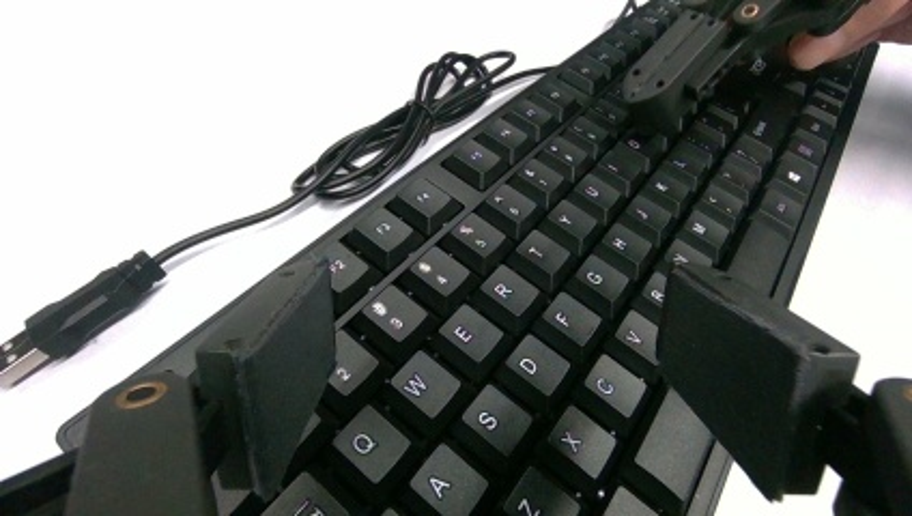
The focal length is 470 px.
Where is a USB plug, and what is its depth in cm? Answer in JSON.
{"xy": [74, 317], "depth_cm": 12.6}
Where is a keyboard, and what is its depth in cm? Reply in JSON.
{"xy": [502, 411], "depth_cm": 11.5}
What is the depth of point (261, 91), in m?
0.211
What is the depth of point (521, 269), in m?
0.145
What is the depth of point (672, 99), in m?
0.173
